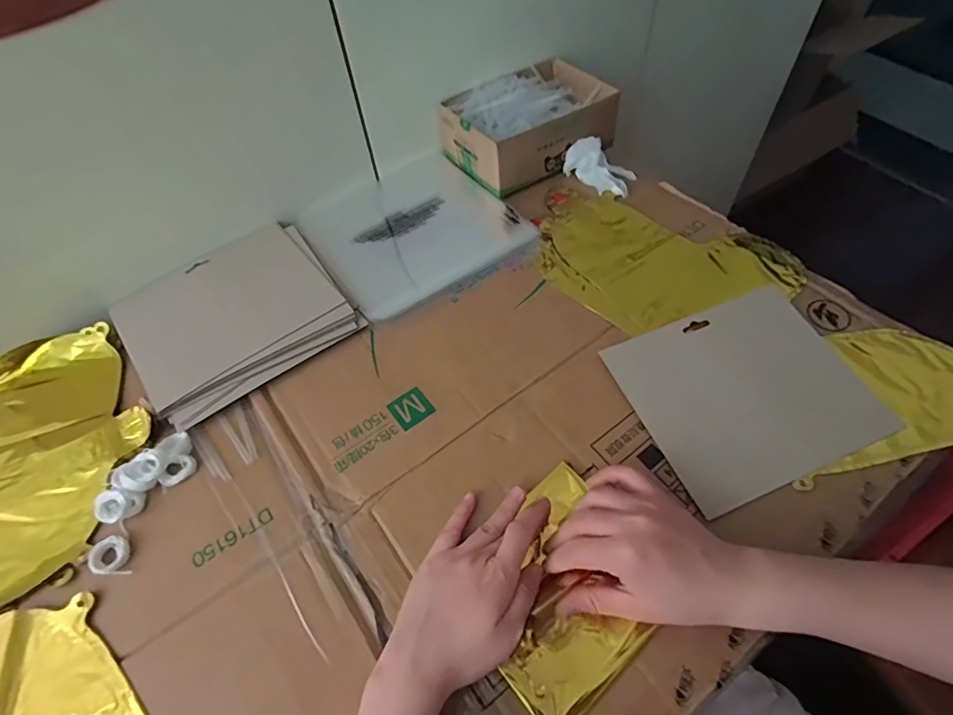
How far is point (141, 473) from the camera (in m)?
0.405
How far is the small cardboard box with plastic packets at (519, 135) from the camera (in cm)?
62.6
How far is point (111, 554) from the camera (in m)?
0.374
